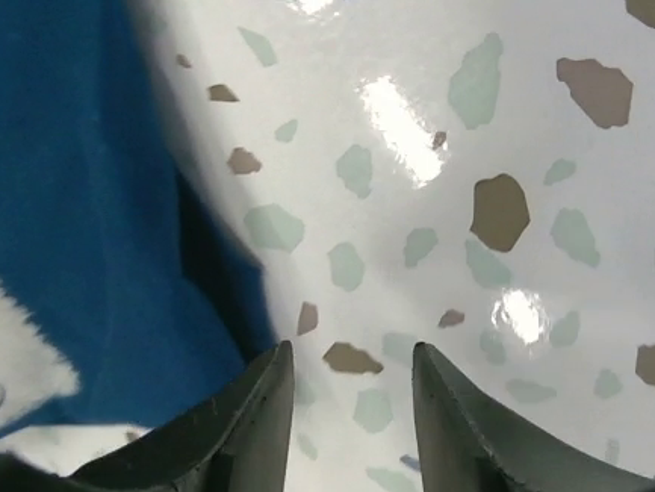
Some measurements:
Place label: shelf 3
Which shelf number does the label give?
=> Shelf 3
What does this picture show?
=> It shows a gripper above a glossy speckled surface, with some blue cloth off to the left.
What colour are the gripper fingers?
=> They are dark grey.
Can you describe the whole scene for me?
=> A shiny white surface with a terrazzo-style pattern of pale green and brown patches fills most of the view, with bright light reflecting off it. Blue fabric with a fuzzy white patch lies along the left side. Two dark gripper fingers reach in from the bottom.
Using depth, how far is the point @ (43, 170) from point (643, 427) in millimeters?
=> 188
